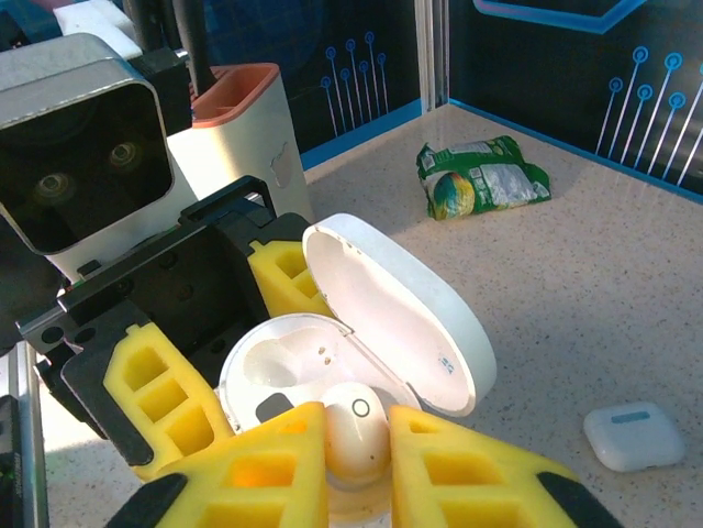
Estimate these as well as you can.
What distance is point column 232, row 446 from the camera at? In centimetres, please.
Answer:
7.2 cm or so.
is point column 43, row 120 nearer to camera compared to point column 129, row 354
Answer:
Yes.
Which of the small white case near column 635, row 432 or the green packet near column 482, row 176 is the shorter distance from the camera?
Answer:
The small white case is the nearer one.
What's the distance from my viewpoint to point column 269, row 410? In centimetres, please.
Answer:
Roughly 10.3 cm.
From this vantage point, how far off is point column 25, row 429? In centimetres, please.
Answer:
Looks like 41.0 cm.
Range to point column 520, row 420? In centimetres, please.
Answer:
It's 34.3 cm away.
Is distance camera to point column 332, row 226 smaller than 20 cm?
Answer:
Yes.
